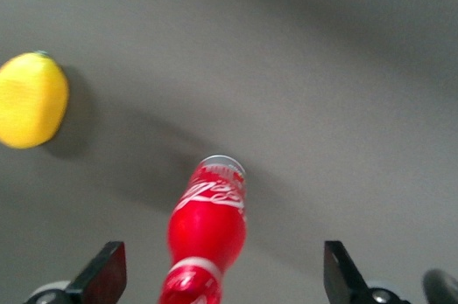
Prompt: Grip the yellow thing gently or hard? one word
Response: Gently

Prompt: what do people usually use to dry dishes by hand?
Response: A dish towel

Prompt: Moving forward 3.7 centimetres along where it's aimed, does the hand stay short of the bottle at (x=207, y=240)? Return a boolean.
Response: false

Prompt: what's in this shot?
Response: A red Coca-Cola bottle lies on a plain grey surface with a yellow lemon to its upper left, and black gripper fingers show at the bottom edge.

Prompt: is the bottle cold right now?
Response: Can't tell from a photo.

